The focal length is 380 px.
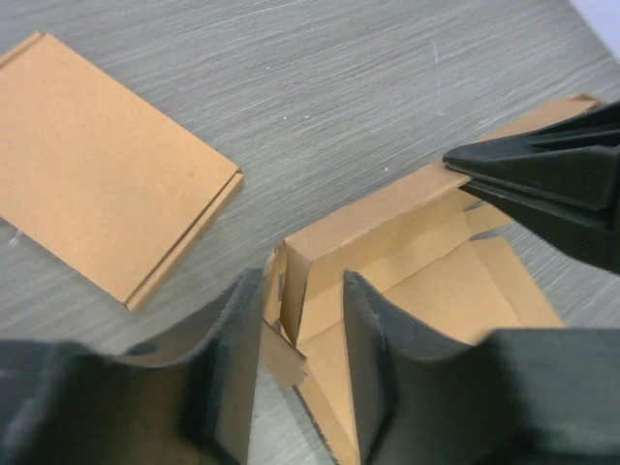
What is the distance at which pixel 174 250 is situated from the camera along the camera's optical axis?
0.895 ft

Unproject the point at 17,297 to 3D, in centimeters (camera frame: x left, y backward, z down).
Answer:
(21.2, -27.1, 4.6)

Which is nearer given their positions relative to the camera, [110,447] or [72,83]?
[110,447]

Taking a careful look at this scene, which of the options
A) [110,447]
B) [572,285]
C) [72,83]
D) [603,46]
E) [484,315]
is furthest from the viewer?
[603,46]

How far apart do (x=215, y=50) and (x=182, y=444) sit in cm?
37.6

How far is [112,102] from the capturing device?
0.296 m

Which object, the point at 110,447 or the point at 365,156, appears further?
the point at 365,156

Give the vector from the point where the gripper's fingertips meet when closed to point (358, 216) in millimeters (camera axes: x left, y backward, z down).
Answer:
(-25, -25, -26)

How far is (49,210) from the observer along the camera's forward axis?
0.865ft

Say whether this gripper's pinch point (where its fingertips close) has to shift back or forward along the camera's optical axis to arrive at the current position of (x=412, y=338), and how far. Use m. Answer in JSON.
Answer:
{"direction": "back", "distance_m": 0.068}

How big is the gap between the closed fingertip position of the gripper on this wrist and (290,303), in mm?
33

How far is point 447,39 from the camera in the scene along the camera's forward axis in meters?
0.429

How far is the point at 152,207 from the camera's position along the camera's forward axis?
0.278m

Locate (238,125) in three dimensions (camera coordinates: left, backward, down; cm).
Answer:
(6.6, -34.6, -9.9)

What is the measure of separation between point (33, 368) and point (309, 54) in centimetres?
40.4

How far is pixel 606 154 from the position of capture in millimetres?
126

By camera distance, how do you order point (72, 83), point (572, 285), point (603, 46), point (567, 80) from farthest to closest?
point (603, 46) > point (567, 80) > point (572, 285) > point (72, 83)

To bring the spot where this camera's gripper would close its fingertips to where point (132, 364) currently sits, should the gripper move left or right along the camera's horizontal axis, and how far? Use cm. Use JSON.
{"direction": "left", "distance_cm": 1.7}

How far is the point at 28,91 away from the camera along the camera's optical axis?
11.22 inches

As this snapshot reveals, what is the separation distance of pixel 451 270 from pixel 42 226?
325 millimetres

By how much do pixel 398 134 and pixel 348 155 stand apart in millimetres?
61

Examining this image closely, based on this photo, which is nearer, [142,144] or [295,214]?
[142,144]

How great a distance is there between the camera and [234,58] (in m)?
0.367

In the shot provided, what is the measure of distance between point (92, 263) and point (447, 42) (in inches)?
16.62

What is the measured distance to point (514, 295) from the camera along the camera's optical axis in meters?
0.347

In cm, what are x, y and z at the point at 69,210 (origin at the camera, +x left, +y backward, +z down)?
(17.1, -26.6, -1.7)

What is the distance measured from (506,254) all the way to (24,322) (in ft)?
1.317
